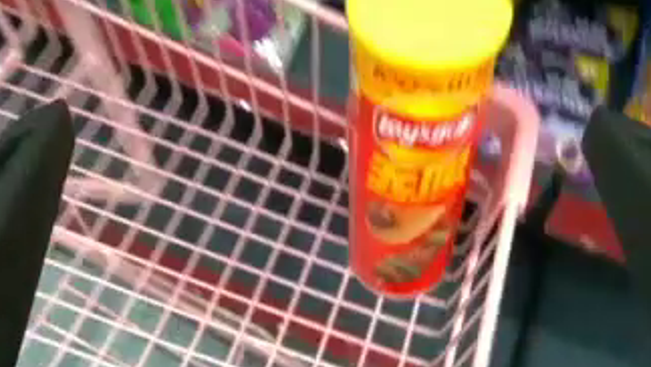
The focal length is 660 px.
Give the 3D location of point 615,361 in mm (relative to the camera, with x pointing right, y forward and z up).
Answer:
(425, 994, -260)

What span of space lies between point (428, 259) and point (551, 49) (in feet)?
1.37

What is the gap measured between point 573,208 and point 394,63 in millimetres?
408

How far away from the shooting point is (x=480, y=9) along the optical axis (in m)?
0.30

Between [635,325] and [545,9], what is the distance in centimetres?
53.2

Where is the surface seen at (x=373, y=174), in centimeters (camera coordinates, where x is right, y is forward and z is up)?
(2.7, 35.6, 0.5)

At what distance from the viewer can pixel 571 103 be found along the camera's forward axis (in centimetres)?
69.1

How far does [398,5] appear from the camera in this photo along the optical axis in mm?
307

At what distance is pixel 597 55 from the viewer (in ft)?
2.39

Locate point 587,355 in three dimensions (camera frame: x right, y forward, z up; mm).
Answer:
(383, 992, -251)

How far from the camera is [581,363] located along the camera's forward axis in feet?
3.23

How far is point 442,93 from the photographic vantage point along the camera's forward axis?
0.982ft

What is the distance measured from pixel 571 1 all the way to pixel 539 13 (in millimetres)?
62

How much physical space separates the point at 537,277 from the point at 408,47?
82.3cm

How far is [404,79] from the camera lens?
0.29m

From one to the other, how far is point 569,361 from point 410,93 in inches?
31.90

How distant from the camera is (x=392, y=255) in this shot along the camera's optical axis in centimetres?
40.9

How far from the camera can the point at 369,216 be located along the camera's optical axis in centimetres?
39.0
